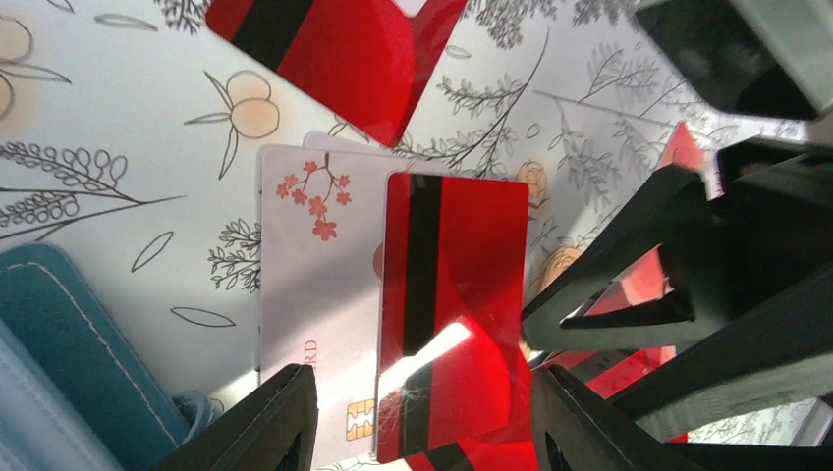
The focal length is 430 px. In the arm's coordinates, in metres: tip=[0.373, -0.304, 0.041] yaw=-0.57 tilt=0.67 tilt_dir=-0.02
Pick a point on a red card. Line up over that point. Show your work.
Red card: pixel (455, 378)
Going straight down, the gripper lands at: (367, 347)
Error right in the picture ~ 0.032 m
Error up in the picture ~ -0.018 m
Picture right, in the arm's axes = (cos(yaw), sin(yaw)) = (cos(-0.57), sin(-0.57)) = (0.842, -0.540)
Picture up, in the arm's axes = (-sin(yaw), cos(yaw)) = (0.540, 0.842)
Move = error right * picture right + error up * picture up = 0.032 * (0.842, -0.540) + (-0.018) * (0.540, 0.842) = (0.017, -0.032) m
New position = tip + move = (0.373, -0.304) + (0.017, -0.032) = (0.390, -0.336) m
Length of the move = sqrt(0.017**2 + (-0.032)**2) = 0.036 m
Lined up to begin with (within 0.02 m)? 0.036 >= 0.02, so no
